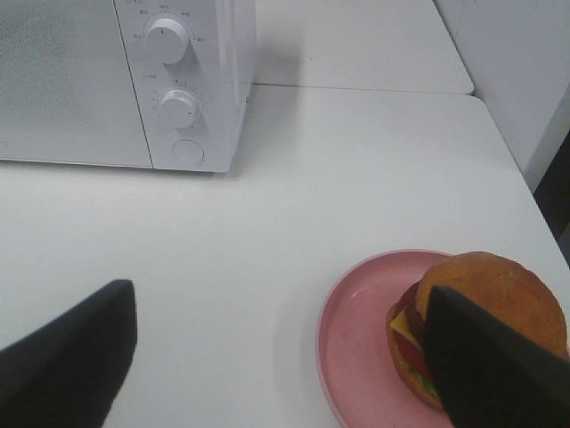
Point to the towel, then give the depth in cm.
I don't see any towel in this image.

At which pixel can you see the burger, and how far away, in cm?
(x=484, y=289), 30.9 cm

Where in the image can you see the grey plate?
This image doesn't seem to have a grey plate in it.

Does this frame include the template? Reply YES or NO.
NO

